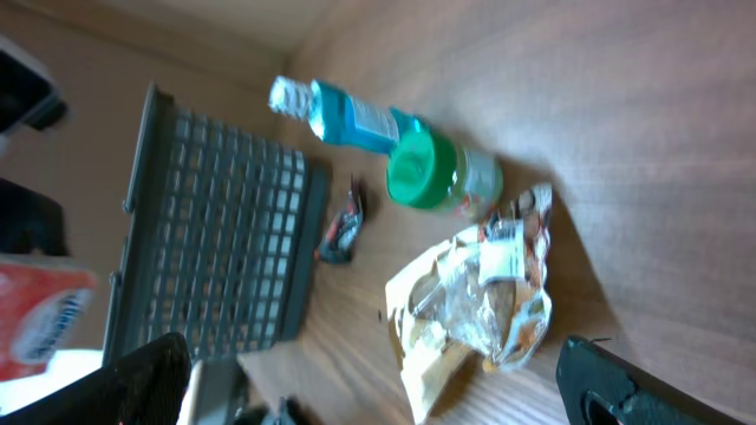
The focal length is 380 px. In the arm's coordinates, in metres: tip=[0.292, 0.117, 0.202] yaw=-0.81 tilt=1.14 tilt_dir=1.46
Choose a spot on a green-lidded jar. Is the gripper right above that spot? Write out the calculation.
Green-lidded jar: pixel (444, 178)
Where the gripper would land: (687, 350)
Offset right in the image ≈ -0.108 m
Offset up in the image ≈ 0.123 m
Image right, in the arm's axes = (cos(yaw), sin(yaw)) = (cos(-0.81), sin(-0.81)) = (0.689, -0.724)
Image up, in the arm's axes = (-sin(yaw), cos(yaw)) = (0.724, 0.689)
Move = offset right × image right + offset up × image up = -0.108 × (0.689, -0.724) + 0.123 × (0.724, 0.689) = (0.015, 0.163) m
Goal = tip + move = (0.292, 0.117) + (0.015, 0.163) = (0.307, 0.280) m
Distance to move = √(0.015² + 0.163²) = 0.164 m
Lined up (within 0.02 m)? 0.164 ≥ 0.02, so no
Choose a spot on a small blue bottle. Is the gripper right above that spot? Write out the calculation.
Small blue bottle: pixel (350, 123)
Where the gripper would land: (687, 350)
Offset right in the image ≈ -0.202 m
Offset up in the image ≈ 0.210 m
Image right, in the arm's axes = (cos(yaw), sin(yaw)) = (cos(-0.81), sin(-0.81)) = (0.689, -0.724)
Image up, in the arm's axes = (-sin(yaw), cos(yaw)) = (0.724, 0.689)
Move = offset right × image right + offset up × image up = -0.202 × (0.689, -0.724) + 0.210 × (0.724, 0.689) = (0.013, 0.291) m
Goal = tip + move = (0.292, 0.117) + (0.013, 0.291) = (0.305, 0.408) m
Distance to move = √(0.013² + 0.291²) = 0.291 m
Lined up (within 0.02 m)? 0.291 ≥ 0.02, so no
